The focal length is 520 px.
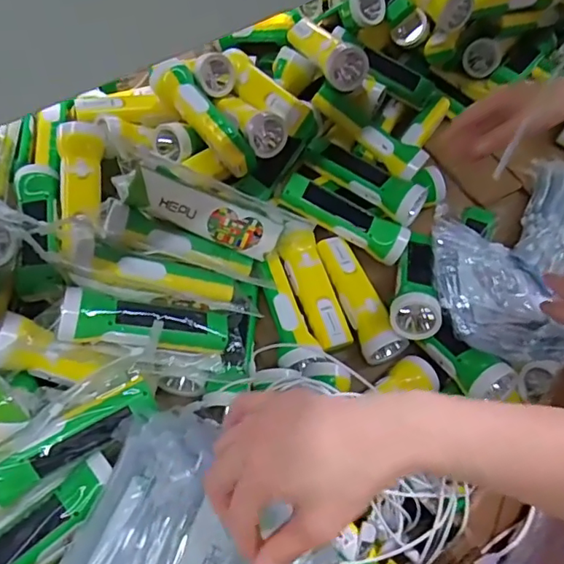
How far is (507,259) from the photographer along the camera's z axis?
62.8 centimetres

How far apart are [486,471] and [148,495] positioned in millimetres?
277

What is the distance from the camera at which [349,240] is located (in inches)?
25.64

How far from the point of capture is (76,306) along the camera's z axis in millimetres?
493

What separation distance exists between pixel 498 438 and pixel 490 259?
0.379 m

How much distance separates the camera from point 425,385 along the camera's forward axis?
55.3 centimetres

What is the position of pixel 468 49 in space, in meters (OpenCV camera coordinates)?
(0.274, -0.341, 0.768)

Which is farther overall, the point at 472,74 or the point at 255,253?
the point at 472,74

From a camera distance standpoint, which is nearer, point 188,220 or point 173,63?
point 188,220

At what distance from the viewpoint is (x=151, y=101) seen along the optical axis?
2.181 feet

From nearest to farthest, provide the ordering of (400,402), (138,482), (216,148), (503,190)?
(400,402) < (138,482) < (216,148) < (503,190)

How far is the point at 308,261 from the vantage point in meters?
0.626

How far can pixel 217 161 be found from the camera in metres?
0.636

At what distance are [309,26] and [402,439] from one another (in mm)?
615

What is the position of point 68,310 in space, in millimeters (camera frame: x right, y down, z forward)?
(-200, 27, 491)

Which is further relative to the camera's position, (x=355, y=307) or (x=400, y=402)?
(x=355, y=307)

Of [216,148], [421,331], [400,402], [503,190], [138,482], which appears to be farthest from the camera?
[503,190]

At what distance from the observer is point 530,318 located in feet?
1.920

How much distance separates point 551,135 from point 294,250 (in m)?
0.457

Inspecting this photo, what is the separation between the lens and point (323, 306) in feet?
1.986

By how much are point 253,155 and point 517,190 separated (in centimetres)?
38.2

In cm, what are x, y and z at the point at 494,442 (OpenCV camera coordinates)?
(11.6, 8.7, 28.5)

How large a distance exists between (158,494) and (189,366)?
0.139m
